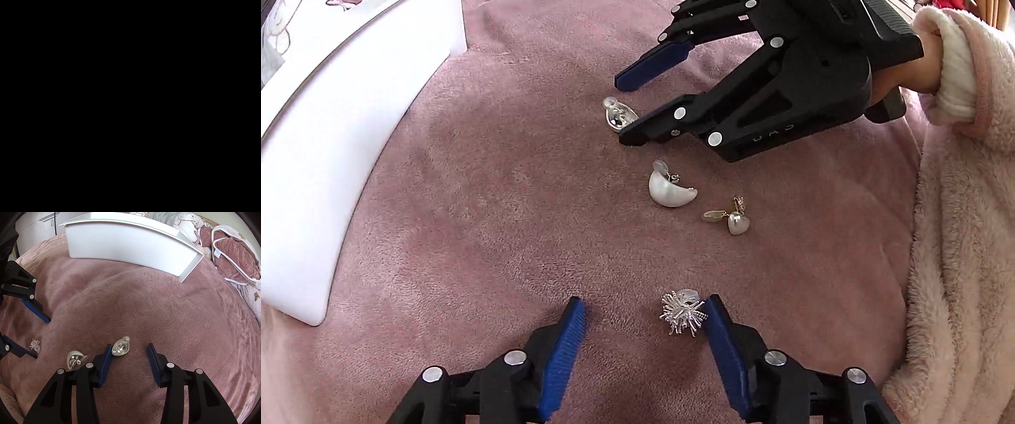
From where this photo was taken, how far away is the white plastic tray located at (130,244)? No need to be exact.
Maybe 6 inches.
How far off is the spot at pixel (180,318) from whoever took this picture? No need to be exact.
Approximately 6 inches.
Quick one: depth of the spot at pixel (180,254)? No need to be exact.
About 6 inches from the camera.
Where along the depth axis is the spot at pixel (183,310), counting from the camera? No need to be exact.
Estimated at 6 inches.
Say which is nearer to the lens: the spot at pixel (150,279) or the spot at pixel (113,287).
The spot at pixel (113,287) is in front.
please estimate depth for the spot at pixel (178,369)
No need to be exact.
Depth: 3 inches.
